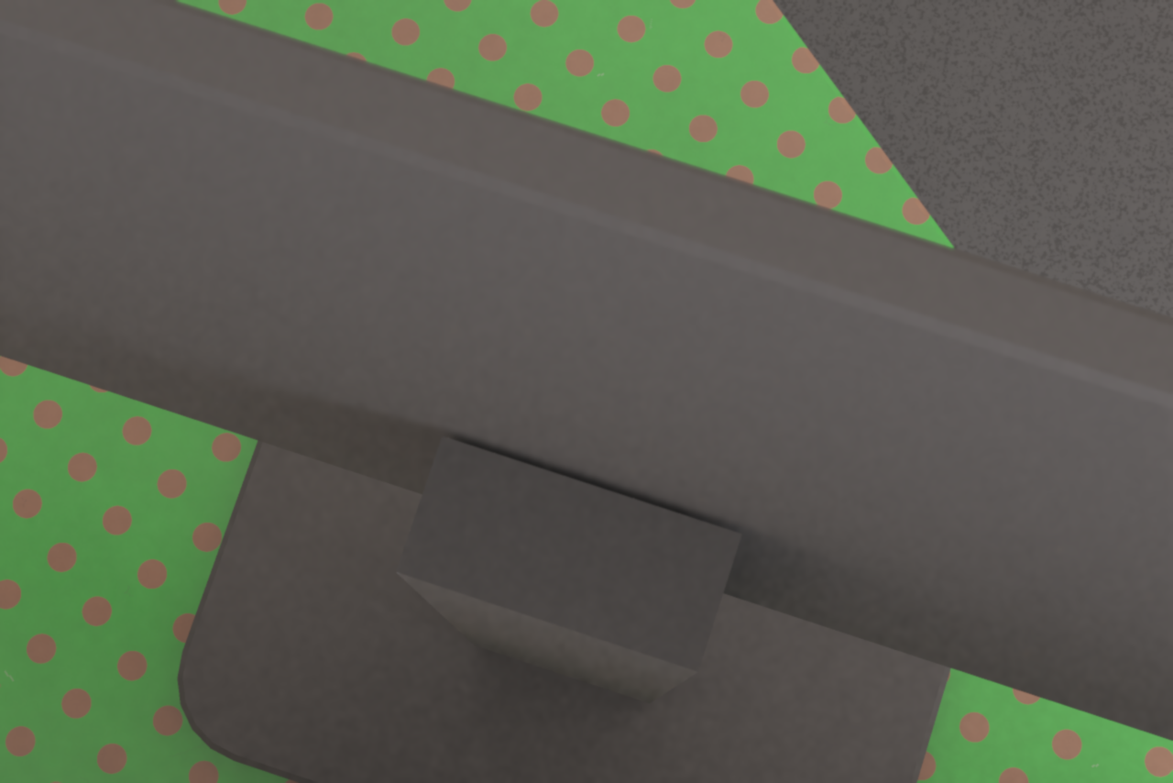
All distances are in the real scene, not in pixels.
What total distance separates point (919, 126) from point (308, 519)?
33.46 inches

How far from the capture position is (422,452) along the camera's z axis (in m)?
0.421

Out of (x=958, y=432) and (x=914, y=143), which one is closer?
(x=958, y=432)

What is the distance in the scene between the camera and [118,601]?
0.646m

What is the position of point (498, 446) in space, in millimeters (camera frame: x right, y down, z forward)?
(-16, 10, 374)

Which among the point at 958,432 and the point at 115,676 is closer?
the point at 958,432

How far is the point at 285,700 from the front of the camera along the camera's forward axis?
631 millimetres

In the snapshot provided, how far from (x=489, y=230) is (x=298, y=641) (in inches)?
17.37

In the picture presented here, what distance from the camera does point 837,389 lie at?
0.229 m

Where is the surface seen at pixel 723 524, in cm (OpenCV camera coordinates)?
(2.4, 2.4, 37.8)

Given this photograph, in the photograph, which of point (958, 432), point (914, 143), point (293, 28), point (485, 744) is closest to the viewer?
point (958, 432)

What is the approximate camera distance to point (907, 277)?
19.1 centimetres

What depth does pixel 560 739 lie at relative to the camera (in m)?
0.630

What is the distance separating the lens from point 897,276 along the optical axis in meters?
0.191

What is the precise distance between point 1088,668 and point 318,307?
0.193m

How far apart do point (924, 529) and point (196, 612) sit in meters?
0.373

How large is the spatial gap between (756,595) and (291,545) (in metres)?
0.200

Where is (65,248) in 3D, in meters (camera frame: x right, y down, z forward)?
(-0.076, -0.021, 0.311)

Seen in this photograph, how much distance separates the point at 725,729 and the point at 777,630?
1.31 inches

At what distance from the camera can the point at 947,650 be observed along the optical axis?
0.466 m

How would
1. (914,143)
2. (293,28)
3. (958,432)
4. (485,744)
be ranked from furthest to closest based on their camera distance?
(914,143) > (293,28) > (485,744) > (958,432)

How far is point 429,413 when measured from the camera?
1.182 ft

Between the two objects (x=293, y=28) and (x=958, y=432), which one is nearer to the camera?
(x=958, y=432)
